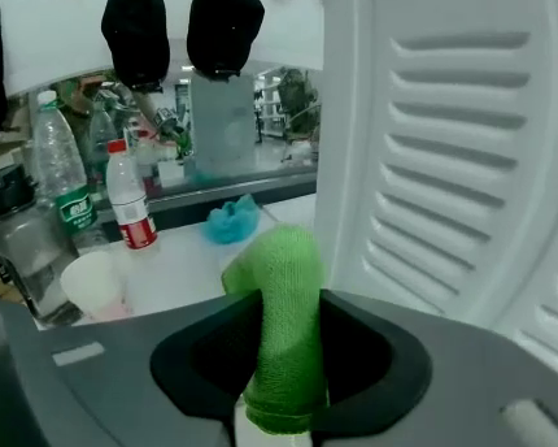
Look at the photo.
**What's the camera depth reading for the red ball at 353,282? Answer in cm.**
No red ball in view.

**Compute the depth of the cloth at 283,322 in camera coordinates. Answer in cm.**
9.3 cm.

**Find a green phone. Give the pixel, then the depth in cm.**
No green phone in view.

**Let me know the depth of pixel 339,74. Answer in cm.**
8.0 cm.

